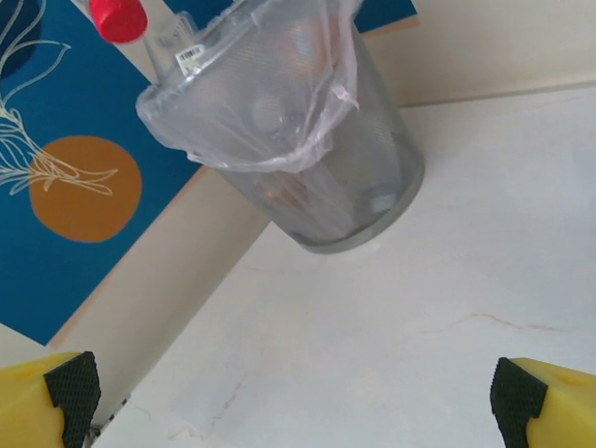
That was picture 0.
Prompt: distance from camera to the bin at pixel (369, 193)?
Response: ~47.0 centimetres

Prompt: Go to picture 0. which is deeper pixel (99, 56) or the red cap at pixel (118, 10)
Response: pixel (99, 56)

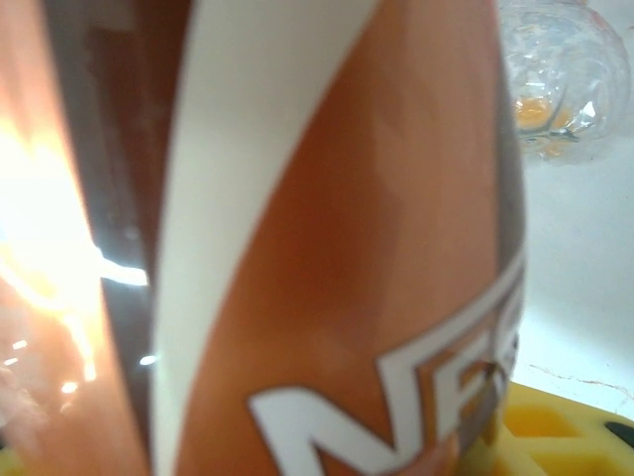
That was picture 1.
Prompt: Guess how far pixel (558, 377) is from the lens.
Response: ~17.7 centimetres

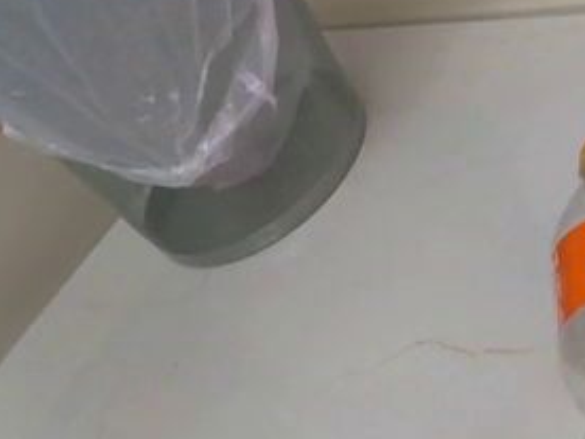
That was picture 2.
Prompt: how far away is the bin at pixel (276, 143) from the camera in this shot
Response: ~59.5 centimetres

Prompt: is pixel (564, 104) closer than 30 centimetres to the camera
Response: no

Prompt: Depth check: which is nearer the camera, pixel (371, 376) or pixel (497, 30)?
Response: pixel (371, 376)

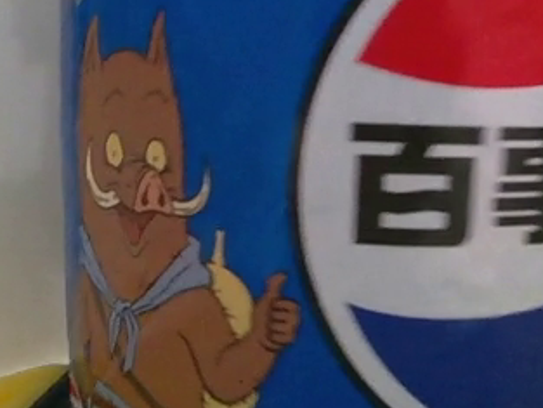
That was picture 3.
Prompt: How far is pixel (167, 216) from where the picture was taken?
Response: ~6.4 centimetres

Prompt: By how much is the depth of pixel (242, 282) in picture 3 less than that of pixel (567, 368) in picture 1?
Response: 11.5 centimetres

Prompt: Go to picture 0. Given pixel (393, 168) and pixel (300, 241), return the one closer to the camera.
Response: pixel (393, 168)

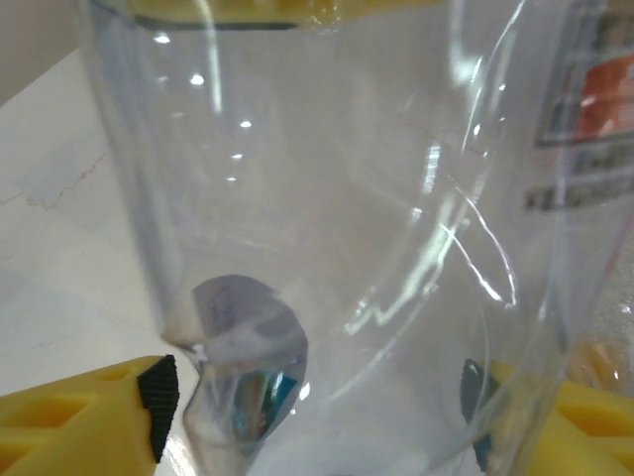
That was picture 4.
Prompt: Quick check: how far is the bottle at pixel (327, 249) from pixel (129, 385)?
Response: ~19.5 centimetres

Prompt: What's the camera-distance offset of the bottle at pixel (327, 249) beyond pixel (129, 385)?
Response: ~18.8 centimetres

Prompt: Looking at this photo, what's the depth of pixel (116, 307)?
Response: ~28.9 centimetres

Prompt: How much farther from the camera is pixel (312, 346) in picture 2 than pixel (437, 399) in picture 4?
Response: 33.2 centimetres

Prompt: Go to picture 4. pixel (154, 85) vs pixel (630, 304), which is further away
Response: pixel (154, 85)

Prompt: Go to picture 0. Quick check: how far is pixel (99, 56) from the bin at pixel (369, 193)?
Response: ~44.9 centimetres

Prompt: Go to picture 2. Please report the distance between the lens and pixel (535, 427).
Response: ~41.2 centimetres

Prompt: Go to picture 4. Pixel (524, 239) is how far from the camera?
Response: ~23.5 centimetres

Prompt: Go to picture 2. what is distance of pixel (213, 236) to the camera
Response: ~63.0 centimetres

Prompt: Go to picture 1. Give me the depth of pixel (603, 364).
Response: ~17.0 centimetres

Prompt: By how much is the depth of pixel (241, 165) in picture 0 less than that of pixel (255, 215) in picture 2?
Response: 19.3 centimetres

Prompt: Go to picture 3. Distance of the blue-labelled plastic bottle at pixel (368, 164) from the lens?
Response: ~5.6 centimetres

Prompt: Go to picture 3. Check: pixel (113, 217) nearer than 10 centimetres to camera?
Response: yes

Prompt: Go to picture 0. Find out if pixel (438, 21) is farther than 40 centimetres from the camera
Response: yes

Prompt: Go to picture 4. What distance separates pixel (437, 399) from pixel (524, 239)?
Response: ~10.9 centimetres

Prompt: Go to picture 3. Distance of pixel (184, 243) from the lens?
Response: ~6.3 centimetres

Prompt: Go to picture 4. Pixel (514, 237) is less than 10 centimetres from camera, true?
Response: no

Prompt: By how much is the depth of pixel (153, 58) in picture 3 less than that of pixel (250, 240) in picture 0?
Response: 65.7 centimetres

